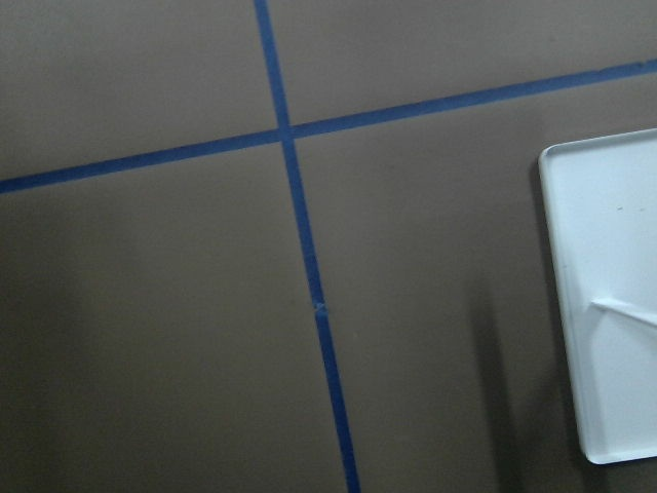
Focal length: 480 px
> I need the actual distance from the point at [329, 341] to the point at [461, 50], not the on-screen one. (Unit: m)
around 0.24 m
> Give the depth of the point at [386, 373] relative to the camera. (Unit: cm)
around 37 cm
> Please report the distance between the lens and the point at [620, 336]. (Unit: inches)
around 14 in
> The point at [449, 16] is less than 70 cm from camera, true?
yep
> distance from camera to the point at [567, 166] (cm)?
around 35 cm
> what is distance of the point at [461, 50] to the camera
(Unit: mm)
around 350 mm
